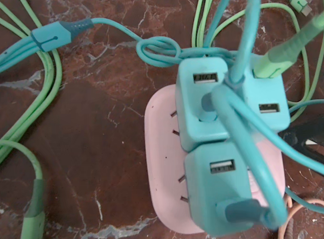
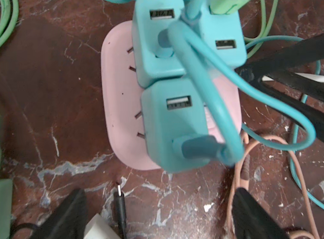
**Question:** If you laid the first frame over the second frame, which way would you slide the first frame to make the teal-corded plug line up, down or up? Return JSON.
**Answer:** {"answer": "up"}

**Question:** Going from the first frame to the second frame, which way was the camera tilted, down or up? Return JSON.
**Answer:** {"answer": "down"}

